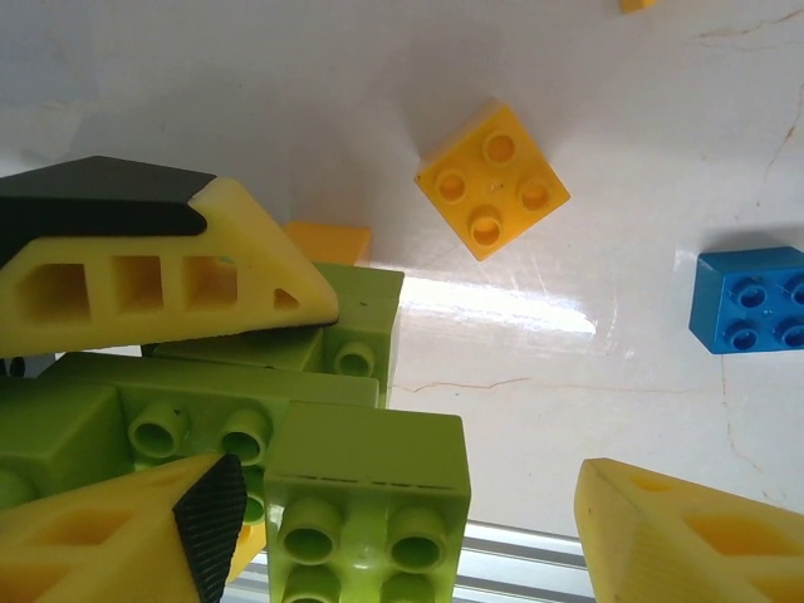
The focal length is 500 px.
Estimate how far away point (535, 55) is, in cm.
15.5
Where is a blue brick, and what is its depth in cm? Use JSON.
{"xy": [753, 300], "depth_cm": 16.1}
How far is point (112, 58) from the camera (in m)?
0.168
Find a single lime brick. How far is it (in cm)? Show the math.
Location: (366, 496)
Edge pixels: (270, 503), (469, 503)
Span in the image = 469 - 270 = 199 px
Actual span ≈ 3.1 cm
Distance = focal length · actual span / span in the image = 500 · 3.1 / 199 = 7.8 cm
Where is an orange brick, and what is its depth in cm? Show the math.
Location: (493, 180)
Edge pixels: (442, 214), (536, 147)
Span in the image = √((536 - 442)² + (214 - 147)²) = 115 px
Actual span ≈ 3.1 cm
Distance = focal length · actual span / span in the image = 500 · 3.1 / 115 = 13.5 cm
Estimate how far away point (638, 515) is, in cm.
7.0
